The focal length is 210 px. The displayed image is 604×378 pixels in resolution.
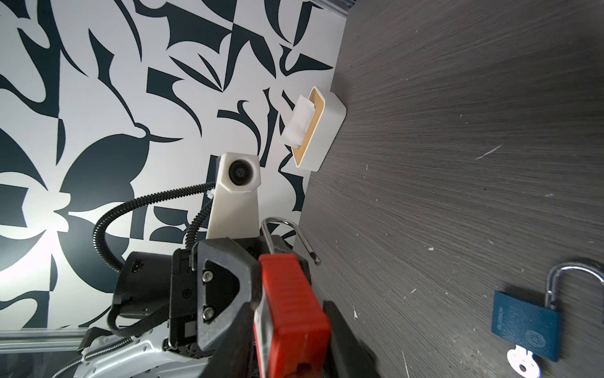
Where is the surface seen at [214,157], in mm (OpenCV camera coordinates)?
(-213, -91, 613)

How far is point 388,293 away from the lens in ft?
1.01

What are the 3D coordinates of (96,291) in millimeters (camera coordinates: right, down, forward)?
(-536, 260, 591)

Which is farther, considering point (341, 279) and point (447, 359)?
point (341, 279)

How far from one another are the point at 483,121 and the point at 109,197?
0.76 m

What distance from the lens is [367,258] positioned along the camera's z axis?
35.8cm

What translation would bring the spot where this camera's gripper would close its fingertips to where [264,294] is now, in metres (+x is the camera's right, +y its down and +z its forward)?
(-0.009, -0.010, -0.006)

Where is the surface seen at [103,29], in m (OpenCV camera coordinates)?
(-0.418, -0.346, 0.481)

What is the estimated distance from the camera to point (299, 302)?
0.265 ft

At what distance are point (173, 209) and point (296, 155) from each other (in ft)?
1.24

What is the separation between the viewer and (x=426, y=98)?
11.91 inches

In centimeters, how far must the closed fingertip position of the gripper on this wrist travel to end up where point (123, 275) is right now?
18.2

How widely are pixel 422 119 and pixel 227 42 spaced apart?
515 mm

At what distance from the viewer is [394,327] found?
291mm

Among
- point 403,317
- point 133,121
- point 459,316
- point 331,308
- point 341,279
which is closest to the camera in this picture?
point 331,308

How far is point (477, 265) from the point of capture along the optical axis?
0.21 metres

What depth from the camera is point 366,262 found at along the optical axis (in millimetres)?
358

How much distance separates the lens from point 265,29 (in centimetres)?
58.3

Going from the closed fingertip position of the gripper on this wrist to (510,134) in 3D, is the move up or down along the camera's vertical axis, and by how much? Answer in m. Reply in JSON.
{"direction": "up", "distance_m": 0.103}

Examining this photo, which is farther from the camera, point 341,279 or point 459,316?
point 341,279

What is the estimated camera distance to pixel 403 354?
0.27m

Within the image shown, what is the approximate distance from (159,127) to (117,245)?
323 millimetres

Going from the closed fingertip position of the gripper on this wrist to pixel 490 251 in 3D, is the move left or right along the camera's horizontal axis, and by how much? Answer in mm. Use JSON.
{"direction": "right", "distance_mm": 199}

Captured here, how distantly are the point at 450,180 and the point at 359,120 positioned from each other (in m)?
0.24

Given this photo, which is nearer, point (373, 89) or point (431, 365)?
point (431, 365)

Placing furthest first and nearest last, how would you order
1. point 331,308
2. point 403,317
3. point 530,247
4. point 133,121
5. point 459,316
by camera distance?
point 133,121 → point 403,317 → point 459,316 → point 530,247 → point 331,308

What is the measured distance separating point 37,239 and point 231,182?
677 millimetres
